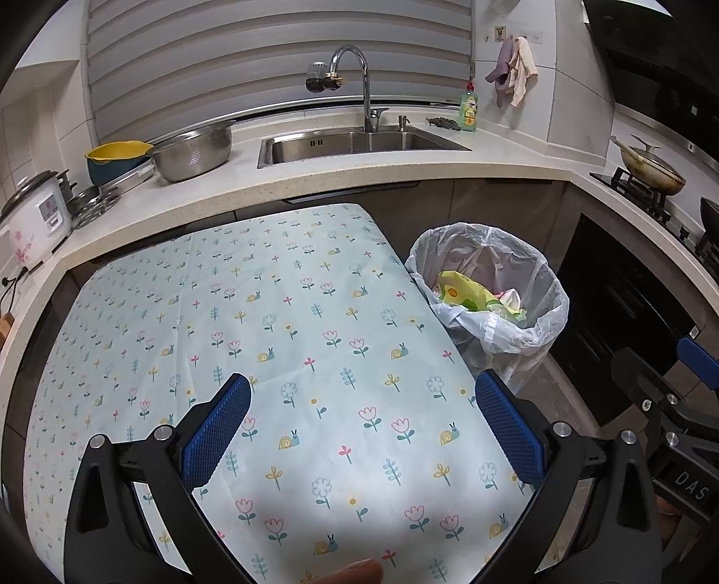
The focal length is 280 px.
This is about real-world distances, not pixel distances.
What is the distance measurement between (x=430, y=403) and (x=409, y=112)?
113.5 cm

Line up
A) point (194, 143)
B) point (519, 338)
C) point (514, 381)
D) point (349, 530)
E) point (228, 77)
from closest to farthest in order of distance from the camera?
point (349, 530), point (519, 338), point (514, 381), point (194, 143), point (228, 77)

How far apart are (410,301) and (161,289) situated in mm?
379

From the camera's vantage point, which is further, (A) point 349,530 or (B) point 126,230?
(B) point 126,230

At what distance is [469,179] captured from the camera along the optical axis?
0.617 meters

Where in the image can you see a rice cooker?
(34, 216)

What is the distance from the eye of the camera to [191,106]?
0.721m

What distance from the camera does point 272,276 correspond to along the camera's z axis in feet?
1.209

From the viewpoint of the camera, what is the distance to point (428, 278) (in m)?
0.488

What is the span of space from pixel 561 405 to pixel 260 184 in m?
1.294

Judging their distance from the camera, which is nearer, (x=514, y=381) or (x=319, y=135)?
(x=514, y=381)

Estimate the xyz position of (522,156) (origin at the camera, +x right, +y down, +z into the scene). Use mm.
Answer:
(516, -433, 697)

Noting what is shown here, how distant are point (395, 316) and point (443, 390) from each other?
103 mm

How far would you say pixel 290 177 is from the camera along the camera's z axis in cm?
48.7

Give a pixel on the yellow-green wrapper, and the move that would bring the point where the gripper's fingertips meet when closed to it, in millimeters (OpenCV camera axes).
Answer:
(463, 291), offset (156, -35, 270)

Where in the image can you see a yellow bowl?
(118,155)

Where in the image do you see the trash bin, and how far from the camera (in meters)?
(537, 265), 0.389 meters

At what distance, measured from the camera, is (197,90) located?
2.262 feet

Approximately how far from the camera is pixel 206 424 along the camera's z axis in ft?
0.239

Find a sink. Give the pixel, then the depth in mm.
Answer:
(355, 142), 912 mm

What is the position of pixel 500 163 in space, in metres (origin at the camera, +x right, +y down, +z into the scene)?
(0.359, -0.328, 0.590)

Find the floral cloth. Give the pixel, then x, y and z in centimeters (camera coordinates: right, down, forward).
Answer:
(279, 324), at (-9.2, 3.7, 30.4)

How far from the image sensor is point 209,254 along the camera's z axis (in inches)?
16.68
